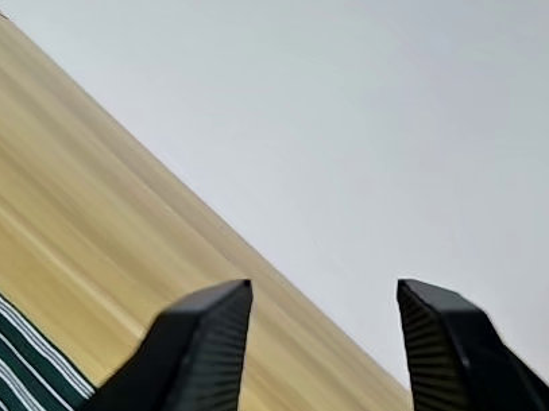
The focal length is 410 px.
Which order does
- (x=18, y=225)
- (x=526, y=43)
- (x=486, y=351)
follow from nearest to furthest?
(x=486, y=351), (x=18, y=225), (x=526, y=43)

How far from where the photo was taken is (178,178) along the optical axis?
68.3 cm

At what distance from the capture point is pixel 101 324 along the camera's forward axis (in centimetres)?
29.5

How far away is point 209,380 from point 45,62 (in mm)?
725

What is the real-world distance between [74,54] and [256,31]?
0.941 ft

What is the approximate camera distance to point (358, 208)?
644 mm

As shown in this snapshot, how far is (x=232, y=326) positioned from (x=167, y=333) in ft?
0.06

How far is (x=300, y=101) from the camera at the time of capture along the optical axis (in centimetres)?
64.0

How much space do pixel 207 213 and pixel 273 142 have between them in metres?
0.15

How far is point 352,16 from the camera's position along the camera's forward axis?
620mm

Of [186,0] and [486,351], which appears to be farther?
[186,0]

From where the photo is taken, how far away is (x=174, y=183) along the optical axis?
655 mm

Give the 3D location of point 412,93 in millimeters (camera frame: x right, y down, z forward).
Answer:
(199, -159, 616)

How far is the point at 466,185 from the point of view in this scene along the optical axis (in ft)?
2.02

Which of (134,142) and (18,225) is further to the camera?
(134,142)

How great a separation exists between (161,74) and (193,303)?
0.65 m

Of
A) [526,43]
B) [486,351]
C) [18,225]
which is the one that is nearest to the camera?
[486,351]

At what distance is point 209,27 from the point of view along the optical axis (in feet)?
2.13

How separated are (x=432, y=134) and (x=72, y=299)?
0.53 metres

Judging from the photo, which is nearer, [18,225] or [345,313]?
[18,225]

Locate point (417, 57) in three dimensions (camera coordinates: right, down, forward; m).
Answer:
(0.203, -0.207, 0.611)

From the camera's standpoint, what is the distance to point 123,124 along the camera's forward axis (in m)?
0.68

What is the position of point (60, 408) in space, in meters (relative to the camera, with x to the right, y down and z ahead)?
(-0.119, 0.113, 0.217)
